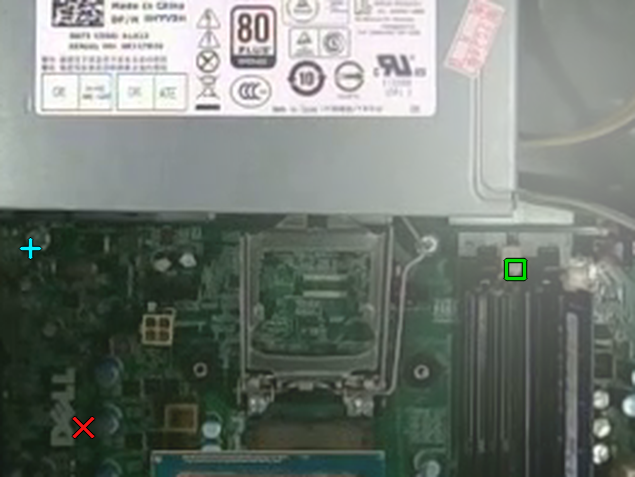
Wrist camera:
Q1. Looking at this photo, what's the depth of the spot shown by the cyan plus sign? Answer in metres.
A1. Somewhere near 0.321 metres.

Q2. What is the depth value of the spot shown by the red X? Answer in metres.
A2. Somewhere near 0.325 metres.

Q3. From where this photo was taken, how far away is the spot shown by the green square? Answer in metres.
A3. Roughly 0.322 metres from the viewpoint.

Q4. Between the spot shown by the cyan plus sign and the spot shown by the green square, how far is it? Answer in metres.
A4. That's roughly 0.162 metres.

